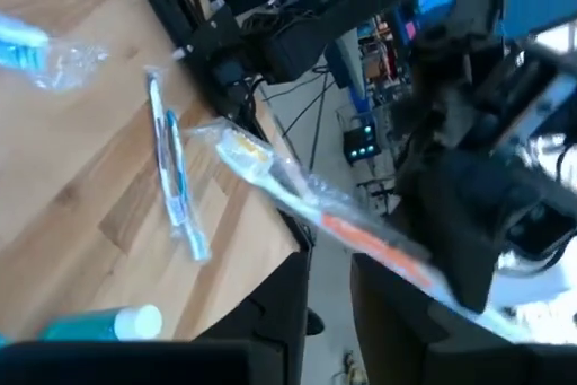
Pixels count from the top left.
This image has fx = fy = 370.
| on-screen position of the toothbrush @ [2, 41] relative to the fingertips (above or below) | above |
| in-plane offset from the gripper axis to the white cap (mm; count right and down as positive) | -109, 96 |
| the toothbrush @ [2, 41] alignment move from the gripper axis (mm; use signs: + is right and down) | -117, -65 |
